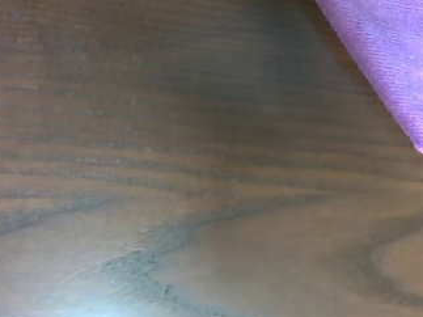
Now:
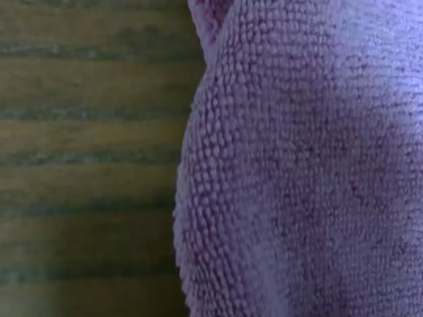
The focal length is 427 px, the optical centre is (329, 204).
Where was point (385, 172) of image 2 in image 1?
out of view
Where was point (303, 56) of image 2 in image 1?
out of view
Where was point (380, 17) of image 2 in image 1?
out of view
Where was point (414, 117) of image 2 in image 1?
out of view
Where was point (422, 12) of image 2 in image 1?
out of view
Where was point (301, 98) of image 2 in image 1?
out of view
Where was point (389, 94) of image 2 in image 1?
out of view
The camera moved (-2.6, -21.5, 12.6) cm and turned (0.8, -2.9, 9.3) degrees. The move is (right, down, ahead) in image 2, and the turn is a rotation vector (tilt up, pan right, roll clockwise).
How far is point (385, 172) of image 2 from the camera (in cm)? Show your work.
Match in image 1: out of view, so can't triangulate
Depth ≈ 10.5 cm
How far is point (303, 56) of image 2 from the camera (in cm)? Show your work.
Match in image 1: out of view, so can't triangulate
Depth ≈ 9.8 cm
